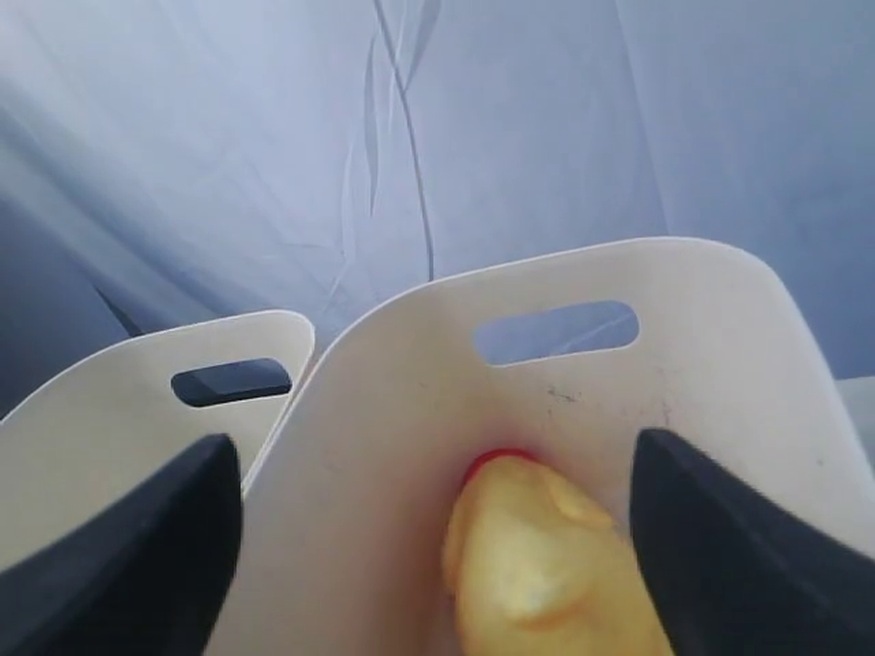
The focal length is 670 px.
You point straight at the long rubber chicken after moving 39 millimeters to the right and 103 millimeters down.
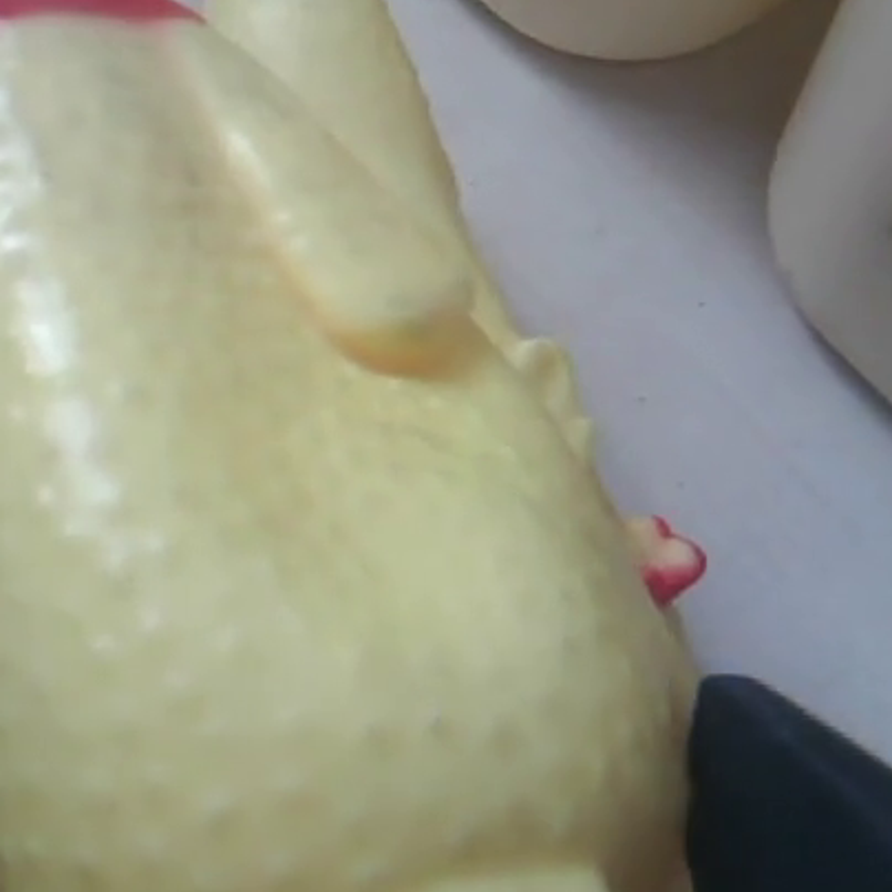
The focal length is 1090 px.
You point straight at the long rubber chicken after moving 13 millimeters to the left and 43 millimeters up.
